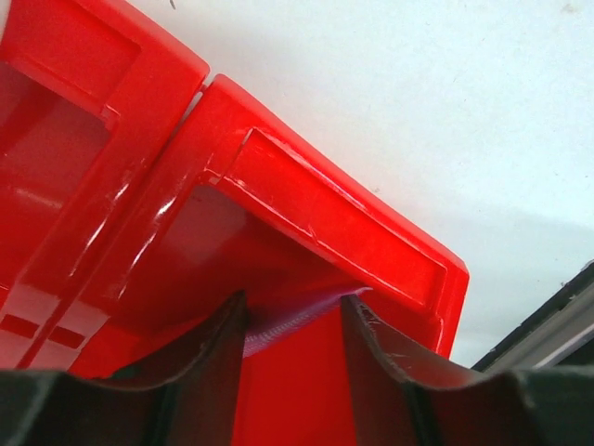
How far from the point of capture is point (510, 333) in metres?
0.233

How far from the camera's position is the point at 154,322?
6.98 inches

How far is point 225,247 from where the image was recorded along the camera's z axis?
15.7 cm

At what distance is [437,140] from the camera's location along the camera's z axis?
141 millimetres

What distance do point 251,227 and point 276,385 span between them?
81mm

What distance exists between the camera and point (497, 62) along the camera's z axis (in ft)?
0.398

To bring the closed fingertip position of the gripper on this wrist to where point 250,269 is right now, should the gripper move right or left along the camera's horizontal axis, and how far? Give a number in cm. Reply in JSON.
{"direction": "left", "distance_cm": 2.1}

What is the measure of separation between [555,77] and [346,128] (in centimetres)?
7.4

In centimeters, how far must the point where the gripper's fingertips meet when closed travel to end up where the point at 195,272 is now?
4.8

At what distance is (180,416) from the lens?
0.220ft

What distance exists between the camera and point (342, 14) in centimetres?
11.2

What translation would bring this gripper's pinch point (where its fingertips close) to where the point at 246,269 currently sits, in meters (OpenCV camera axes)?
(-0.022, 0.002, 0.014)

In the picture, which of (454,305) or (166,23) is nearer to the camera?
(166,23)

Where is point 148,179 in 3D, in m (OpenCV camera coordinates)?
(-0.037, -0.011, 0.087)

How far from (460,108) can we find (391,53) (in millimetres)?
34

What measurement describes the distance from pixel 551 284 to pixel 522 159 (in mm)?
94

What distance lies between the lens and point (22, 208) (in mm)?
135

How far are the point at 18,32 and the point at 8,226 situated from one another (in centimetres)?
9.1

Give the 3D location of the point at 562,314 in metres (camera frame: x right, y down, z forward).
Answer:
(0.165, 0.056, 0.225)

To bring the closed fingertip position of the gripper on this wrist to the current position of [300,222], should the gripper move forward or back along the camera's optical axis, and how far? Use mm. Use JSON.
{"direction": "back", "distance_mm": 39}

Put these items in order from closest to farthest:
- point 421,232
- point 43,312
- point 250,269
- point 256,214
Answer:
point 43,312, point 256,214, point 421,232, point 250,269

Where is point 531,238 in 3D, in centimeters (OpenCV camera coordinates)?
(11.3, 0.6, 17.6)

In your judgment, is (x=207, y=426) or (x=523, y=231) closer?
(x=207, y=426)

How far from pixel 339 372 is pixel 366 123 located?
0.329ft

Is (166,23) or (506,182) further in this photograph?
(506,182)

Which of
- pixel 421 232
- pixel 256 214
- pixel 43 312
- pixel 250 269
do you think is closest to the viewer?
pixel 43 312

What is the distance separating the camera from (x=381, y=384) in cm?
8.3
